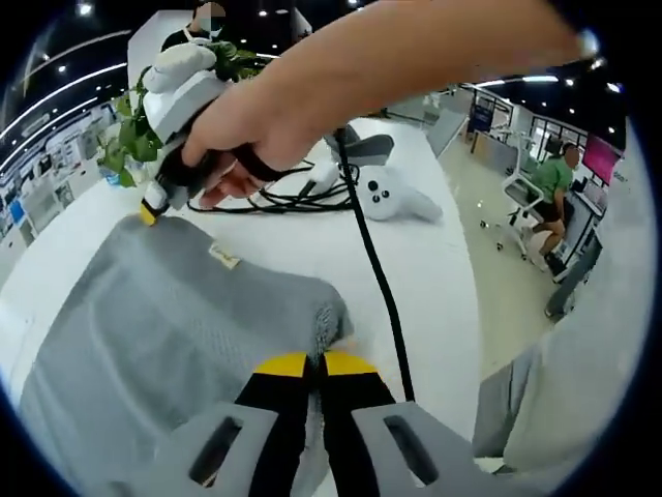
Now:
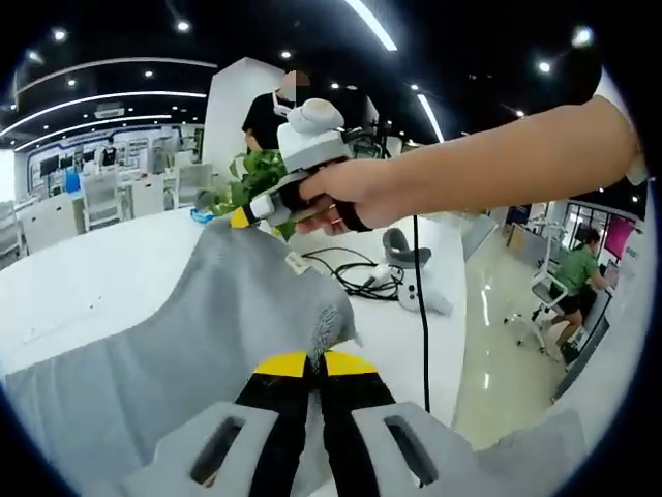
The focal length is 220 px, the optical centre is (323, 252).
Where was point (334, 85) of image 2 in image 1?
[262, 12]
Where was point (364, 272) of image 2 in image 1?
[299, 179]
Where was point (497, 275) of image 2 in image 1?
[464, 181]
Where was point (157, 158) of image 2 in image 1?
[87, 142]
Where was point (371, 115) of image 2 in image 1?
[301, 26]
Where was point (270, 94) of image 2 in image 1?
[181, 31]
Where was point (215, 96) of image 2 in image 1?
[134, 60]
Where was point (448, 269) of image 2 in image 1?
[422, 164]
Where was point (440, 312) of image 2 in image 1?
[422, 217]
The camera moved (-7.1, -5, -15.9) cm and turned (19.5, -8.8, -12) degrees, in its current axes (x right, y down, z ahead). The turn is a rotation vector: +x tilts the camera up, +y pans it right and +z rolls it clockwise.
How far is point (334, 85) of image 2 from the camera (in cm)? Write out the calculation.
Match in image 1: (262, 12)
Lens distortion: too large to triangulate
Depth ≈ 344.5 cm
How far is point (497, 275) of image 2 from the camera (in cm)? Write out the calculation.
Match in image 1: (464, 181)
Lens distortion: too large to triangulate
Depth ≈ 264.9 cm
